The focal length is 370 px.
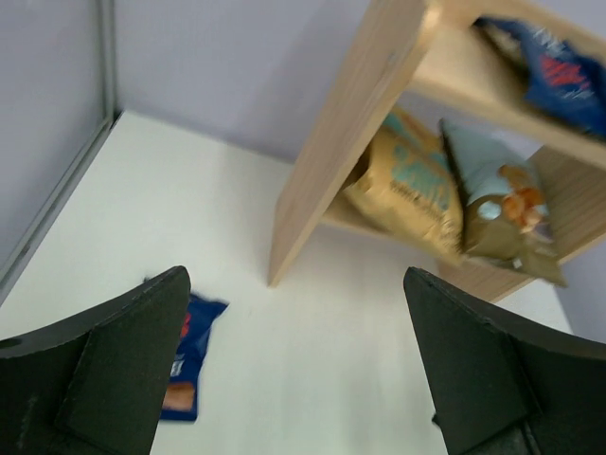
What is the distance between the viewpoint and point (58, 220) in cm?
58.3

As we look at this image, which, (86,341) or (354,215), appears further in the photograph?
(354,215)

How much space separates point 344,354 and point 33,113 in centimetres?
59.0

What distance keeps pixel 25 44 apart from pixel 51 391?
0.55m

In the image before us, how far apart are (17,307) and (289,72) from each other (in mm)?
579

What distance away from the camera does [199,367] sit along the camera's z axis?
50.7 cm

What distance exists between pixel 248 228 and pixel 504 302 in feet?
1.99

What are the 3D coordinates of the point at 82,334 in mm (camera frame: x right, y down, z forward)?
(-49, 23, 81)

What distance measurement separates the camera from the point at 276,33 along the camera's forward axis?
0.64m

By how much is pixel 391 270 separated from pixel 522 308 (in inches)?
13.74

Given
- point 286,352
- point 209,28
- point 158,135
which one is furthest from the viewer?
point 158,135

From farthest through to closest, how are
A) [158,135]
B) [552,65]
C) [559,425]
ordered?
[158,135]
[552,65]
[559,425]

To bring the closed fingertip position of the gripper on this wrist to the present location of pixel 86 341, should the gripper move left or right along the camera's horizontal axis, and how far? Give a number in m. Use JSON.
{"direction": "left", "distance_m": 0.045}

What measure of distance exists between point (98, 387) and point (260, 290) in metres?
0.56

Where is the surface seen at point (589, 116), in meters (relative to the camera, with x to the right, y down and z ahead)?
(0.295, -0.119, 0.378)

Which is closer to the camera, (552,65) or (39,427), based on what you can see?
(39,427)

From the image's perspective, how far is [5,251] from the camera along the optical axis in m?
0.52

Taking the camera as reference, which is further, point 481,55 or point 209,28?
point 209,28

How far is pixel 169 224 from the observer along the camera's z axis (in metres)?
0.65

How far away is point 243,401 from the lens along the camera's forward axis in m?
0.53

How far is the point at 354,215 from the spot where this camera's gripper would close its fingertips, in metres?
0.37

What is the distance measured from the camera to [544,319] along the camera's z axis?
0.86m

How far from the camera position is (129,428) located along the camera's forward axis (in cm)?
9.7

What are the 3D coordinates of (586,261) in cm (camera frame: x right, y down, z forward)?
(73.1, 7.8, 94.6)

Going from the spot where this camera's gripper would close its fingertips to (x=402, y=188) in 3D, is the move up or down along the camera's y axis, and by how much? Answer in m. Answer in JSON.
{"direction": "up", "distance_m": 0.073}

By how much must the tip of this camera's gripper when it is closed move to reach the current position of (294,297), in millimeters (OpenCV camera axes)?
(-15, 98, 507)

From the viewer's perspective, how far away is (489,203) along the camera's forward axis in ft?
1.69
